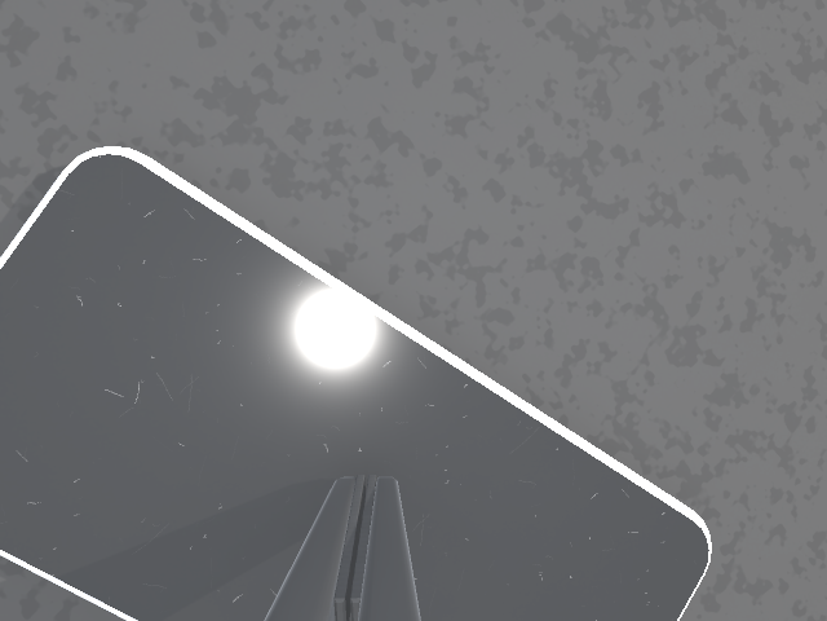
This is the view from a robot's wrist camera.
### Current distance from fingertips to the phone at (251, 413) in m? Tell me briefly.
My estimate: 0.027 m.

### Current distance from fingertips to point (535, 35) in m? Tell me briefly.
My estimate: 0.105 m.

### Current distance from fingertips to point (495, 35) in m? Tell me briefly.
My estimate: 0.101 m.

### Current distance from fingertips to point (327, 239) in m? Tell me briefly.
My estimate: 0.052 m.

